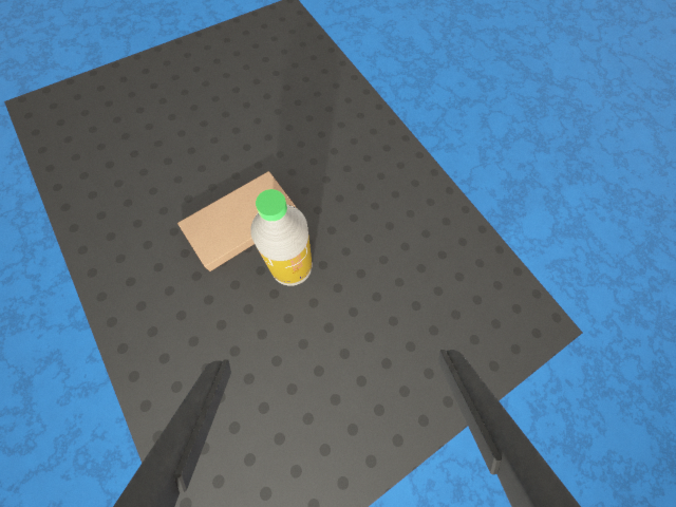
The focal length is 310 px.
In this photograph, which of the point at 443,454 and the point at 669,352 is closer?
the point at 443,454

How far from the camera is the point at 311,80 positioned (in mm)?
650

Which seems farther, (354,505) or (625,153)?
(625,153)

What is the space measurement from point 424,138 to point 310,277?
4.779 ft

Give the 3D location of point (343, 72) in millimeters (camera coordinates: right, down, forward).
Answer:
(12, -382, 662)

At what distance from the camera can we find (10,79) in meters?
1.722

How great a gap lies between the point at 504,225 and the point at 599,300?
52.7 cm

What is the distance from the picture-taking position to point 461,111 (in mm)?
1778

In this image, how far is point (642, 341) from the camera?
1380 millimetres

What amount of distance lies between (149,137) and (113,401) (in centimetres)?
113.5

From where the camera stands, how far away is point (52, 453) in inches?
45.32

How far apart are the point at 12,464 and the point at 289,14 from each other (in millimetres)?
1739

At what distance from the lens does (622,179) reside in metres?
1.668

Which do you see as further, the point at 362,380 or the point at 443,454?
the point at 443,454

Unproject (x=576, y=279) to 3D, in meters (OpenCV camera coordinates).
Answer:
(1.111, 0.121, 1.465)

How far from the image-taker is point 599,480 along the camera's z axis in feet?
3.920

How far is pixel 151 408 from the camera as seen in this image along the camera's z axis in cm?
43.6
